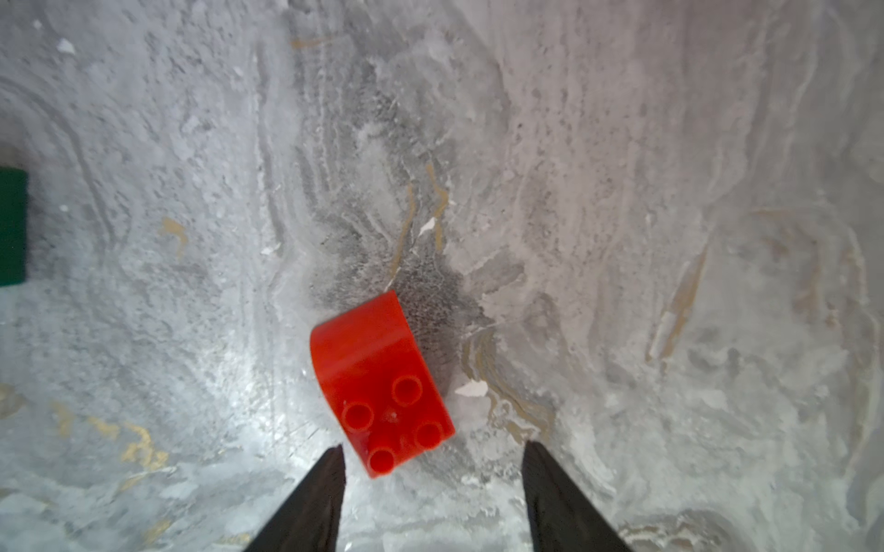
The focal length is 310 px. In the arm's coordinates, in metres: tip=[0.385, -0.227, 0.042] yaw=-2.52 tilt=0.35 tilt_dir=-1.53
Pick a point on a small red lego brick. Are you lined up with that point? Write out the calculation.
Small red lego brick: pixel (373, 374)
Spot straight below the gripper: (431, 449)
Error right in the image ≈ -0.017 m
Error up in the image ≈ 0.024 m
Image right, in the arm's axes = (cos(yaw), sin(yaw)) = (cos(-2.52), sin(-2.52)) = (-0.813, -0.582)
Image up, in the arm's axes = (-sin(yaw), cos(yaw)) = (0.582, -0.813)
Move = error right × image right + error up × image up = -0.017 × (-0.813, -0.582) + 0.024 × (0.582, -0.813) = (0.028, -0.010) m
Target = tip + move = (0.385, -0.227) + (0.028, -0.010) = (0.413, -0.237) m
Length of the move = √(0.028² + (-0.010)²) = 0.030 m
Lined up (within 0.02 m)? 0.030 ≥ 0.02, so no
